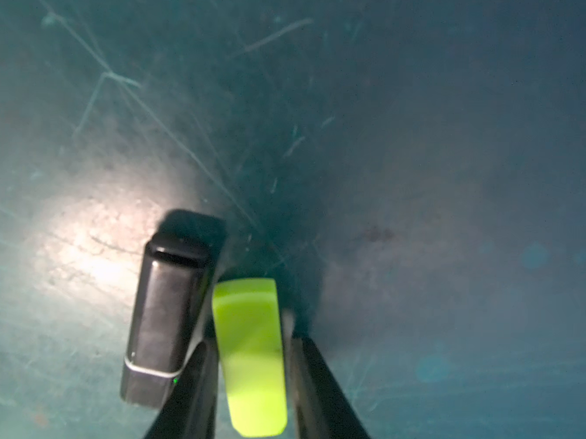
Q1. black stick visible? (yes/no)
A1. Yes

Q2. Where in the image do you see a green flash drive, and how far from the camera (in meters)?
A2. (248, 309), 0.083 meters

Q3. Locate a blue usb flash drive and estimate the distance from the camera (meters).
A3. Blue usb flash drive not visible

